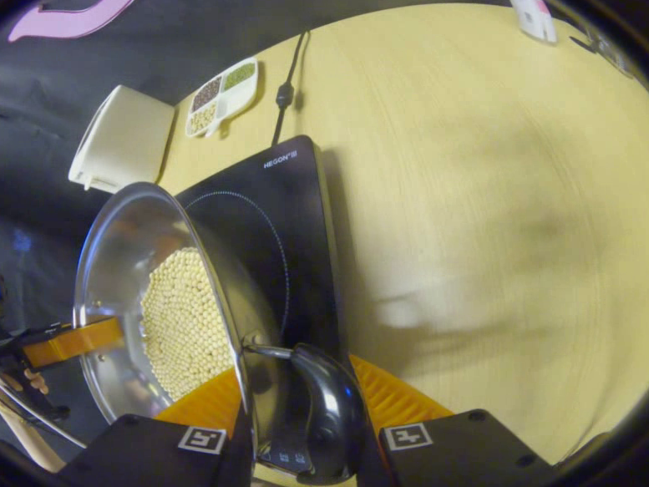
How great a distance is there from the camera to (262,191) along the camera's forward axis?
0.616ft

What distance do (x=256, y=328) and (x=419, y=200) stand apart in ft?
0.392

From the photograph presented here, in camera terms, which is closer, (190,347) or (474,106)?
(474,106)

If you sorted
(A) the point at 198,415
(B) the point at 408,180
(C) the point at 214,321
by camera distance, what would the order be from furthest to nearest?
1. (C) the point at 214,321
2. (B) the point at 408,180
3. (A) the point at 198,415

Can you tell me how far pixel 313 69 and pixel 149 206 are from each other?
20.4cm

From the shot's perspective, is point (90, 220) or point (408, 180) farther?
point (90, 220)

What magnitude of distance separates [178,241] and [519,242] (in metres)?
0.256

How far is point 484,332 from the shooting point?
0.398ft

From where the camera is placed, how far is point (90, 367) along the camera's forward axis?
0.172 m

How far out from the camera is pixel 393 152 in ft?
0.528

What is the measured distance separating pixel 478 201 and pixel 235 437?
16.7 cm

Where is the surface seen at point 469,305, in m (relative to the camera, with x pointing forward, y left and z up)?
(0.129, -0.081, -0.038)

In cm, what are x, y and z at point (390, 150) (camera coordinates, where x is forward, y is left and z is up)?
(16.2, -4.4, 6.8)

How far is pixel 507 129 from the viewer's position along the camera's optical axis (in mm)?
124

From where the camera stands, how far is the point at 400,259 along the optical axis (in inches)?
6.02

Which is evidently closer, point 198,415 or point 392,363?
point 198,415

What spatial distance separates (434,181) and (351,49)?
170 millimetres

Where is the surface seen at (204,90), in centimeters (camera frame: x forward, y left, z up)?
(28.7, 16.0, 24.4)

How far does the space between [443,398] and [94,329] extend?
31.8 cm

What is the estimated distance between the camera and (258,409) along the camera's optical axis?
85mm

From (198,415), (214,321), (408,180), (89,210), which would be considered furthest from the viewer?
(89,210)

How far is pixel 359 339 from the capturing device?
157mm

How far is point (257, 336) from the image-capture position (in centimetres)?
10.4
